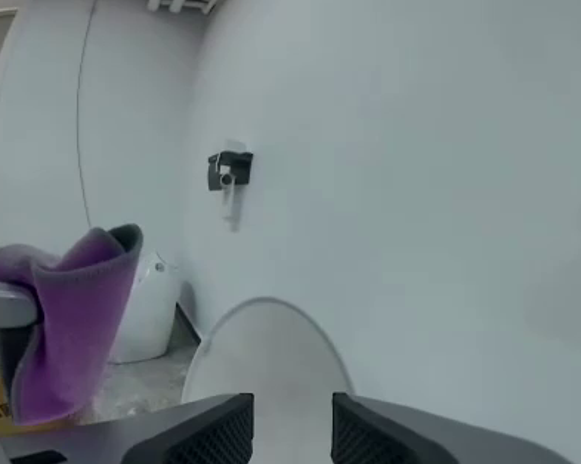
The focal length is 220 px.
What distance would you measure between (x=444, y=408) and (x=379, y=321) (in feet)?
0.646

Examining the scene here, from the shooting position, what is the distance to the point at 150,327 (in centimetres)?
101.2

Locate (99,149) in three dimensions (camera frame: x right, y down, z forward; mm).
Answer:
(-1334, -656, 1325)

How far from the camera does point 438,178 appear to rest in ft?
1.075

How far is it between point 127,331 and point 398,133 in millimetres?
1372

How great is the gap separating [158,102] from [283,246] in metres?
1.708

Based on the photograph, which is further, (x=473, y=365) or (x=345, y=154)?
(x=345, y=154)

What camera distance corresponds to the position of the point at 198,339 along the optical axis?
4.171 ft

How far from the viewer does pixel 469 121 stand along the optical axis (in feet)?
0.957

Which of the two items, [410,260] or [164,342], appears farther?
[164,342]

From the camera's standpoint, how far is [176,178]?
1680 millimetres

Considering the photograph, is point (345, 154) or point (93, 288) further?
point (345, 154)

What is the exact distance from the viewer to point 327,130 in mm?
524

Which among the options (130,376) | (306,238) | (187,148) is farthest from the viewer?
(187,148)

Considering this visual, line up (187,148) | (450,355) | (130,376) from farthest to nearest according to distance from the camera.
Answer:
(187,148)
(130,376)
(450,355)

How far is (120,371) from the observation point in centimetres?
88.0

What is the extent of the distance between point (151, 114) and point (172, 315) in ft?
4.865

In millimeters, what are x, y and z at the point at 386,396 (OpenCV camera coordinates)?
(193, 313, 338)

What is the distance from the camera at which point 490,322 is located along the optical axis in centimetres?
23.8

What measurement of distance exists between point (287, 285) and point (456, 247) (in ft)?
1.380

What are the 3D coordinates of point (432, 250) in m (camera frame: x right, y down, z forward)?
(0.227, 0.021, 0.325)

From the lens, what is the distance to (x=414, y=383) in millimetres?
304

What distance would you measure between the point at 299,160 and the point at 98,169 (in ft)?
5.219
